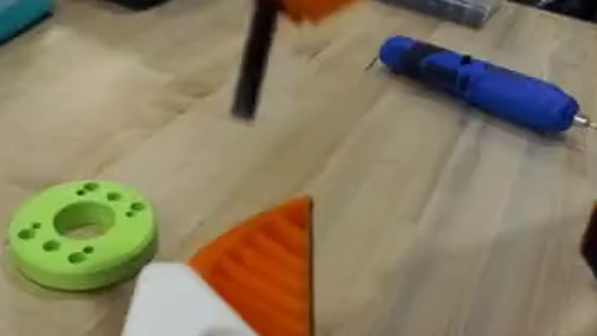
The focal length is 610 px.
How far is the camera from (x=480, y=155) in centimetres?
54.7

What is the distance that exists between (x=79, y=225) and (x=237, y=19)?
399 mm

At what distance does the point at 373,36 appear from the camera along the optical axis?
2.428ft

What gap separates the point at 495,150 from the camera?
0.558 m

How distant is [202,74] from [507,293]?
0.357m

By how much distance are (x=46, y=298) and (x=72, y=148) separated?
0.518 feet

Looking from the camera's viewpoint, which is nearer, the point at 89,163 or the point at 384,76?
the point at 89,163

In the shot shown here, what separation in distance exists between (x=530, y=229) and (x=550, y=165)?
0.105 meters

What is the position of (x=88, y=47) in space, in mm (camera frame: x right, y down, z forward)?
(-213, -121, 629)

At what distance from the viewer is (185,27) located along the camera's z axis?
2.280 feet

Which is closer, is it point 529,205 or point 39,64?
point 529,205

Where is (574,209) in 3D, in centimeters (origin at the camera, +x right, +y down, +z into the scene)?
(22.6, 3.4, 49.8)

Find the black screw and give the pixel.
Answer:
(254, 57)

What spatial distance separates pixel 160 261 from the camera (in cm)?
39.4

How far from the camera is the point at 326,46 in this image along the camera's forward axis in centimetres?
70.1

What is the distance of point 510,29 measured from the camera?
808mm

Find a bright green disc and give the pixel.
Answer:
[83, 232]

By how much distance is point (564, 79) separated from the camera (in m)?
0.700

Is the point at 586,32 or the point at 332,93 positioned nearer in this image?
the point at 332,93
